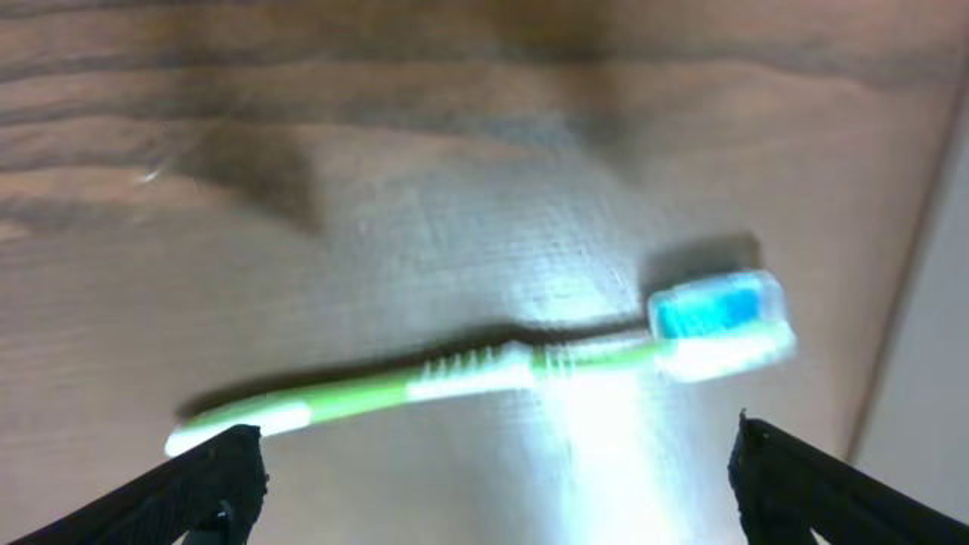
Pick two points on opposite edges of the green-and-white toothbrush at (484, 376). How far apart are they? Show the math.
Actual size ~ 20.5 cm
Edge pixels: (166, 446), (784, 312)
Size in the image = sqrt((784 - 166)**2 + (446 - 312)**2) = 632 px
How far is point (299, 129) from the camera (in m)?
0.122
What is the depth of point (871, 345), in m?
0.160
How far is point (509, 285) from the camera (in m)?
0.144
